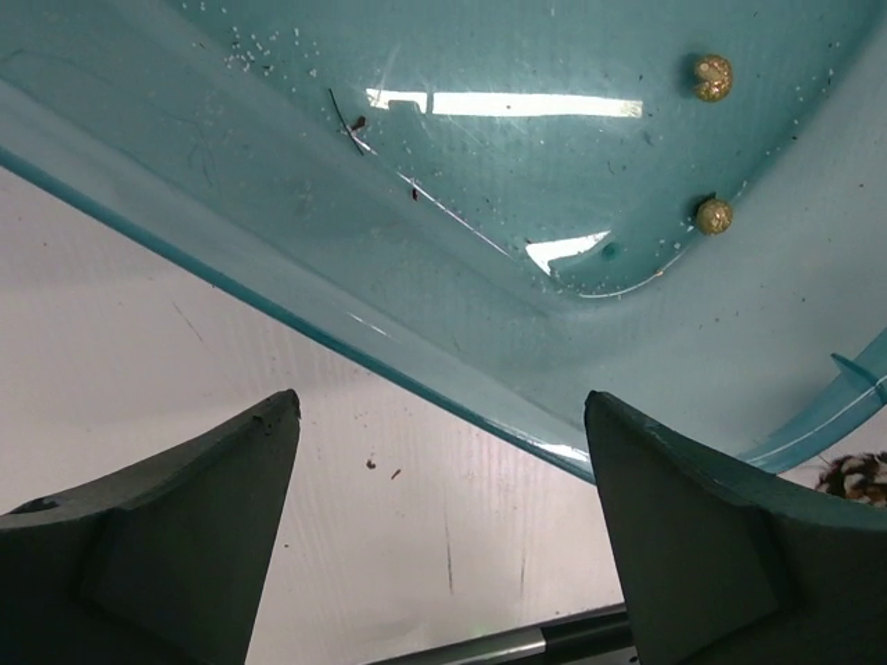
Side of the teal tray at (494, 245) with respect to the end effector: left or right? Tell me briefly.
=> Right for the teal tray at (494, 245).
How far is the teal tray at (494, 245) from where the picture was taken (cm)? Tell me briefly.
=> Somewhere near 21.1 cm.
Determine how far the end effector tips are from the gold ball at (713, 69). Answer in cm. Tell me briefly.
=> Approximately 15.4 cm.
